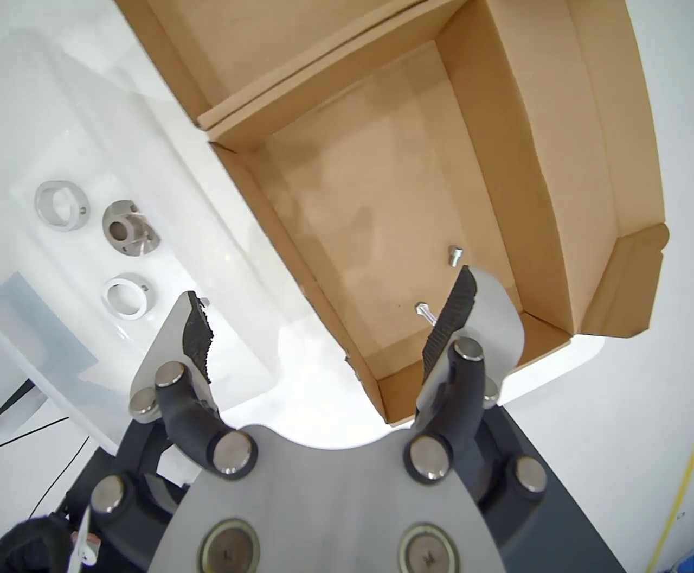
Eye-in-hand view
What is the Euclidean distance between the surface at [385, 518] and the surface at [383, 337] in inches? A rough figure will do. Digits only.
Answer:
11
Which is the far one, the surface at [383, 337] or the surface at [533, 142]?
Answer:
surface at [383, 337]
Which of these two is further from the camera: the box at [543, 135], the surface at [253, 548]?
Answer:
box at [543, 135]
What's the camera's distance to the surface at [385, 518] in inches? A rough figure will do. Digits only.
Answer:
2
